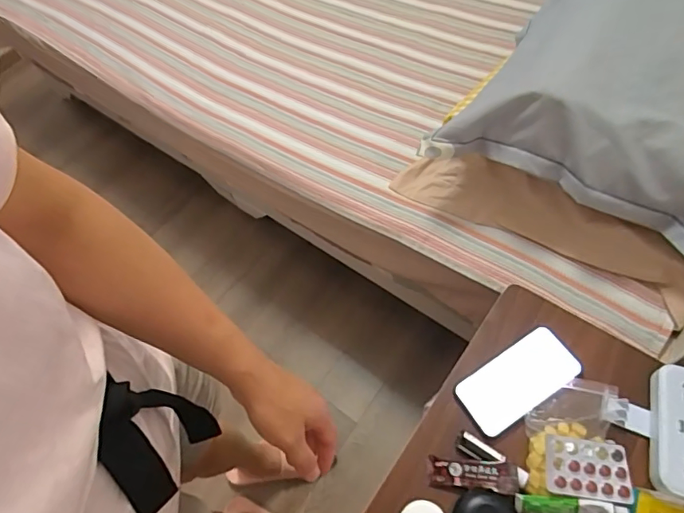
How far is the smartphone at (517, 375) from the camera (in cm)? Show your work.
Edge pixels: (469, 417), (565, 345)
Real size across the view ~ 14.9 cm
Size in the image = sqrt((565 - 469)**2 + (417 - 345)**2) = 120 px
Focal length ~ 480 px
Distance = focal length * real size / size in the image = 480 * 14.9 / 120 = 59.6 cm
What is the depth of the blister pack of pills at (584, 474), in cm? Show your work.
Edge pixels: (545, 465), (630, 475)
Real size across the view ~ 9.3 cm
Size in the image = sqrt((630 - 545)**2 + (475 - 465)**2) = 86 px
Distance = focal length * real size / size in the image = 480 * 9.3 / 86 = 51.9 cm
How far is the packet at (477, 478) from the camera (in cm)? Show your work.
Edge pixels: (428, 472), (526, 479)
Real size across the view ~ 11.1 cm
Size in the image = sqrt((526 - 428)**2 + (479 - 472)**2) = 98 px
Distance = focal length * real size / size in the image = 480 * 11.1 / 98 = 54.4 cm
